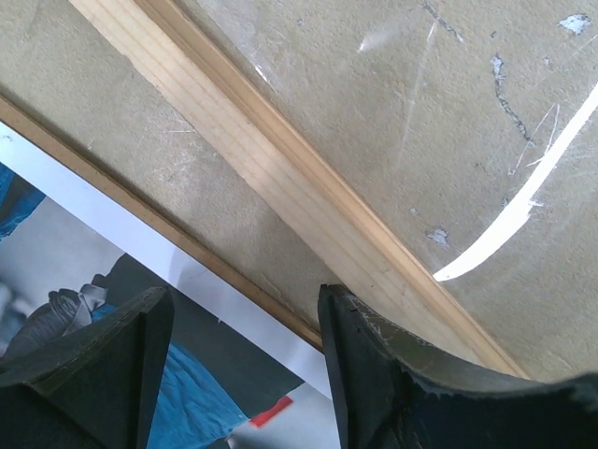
Between the surface at [307, 356] and the surface at [347, 210], the one that comes first in depth is the surface at [347, 210].
The real-world distance between the surface at [164, 61] and the surface at [484, 203] is approximately 109 millimetres.
The real-world distance between the surface at [307, 356] and the surface at [289, 202] is approximately 65 millimetres.
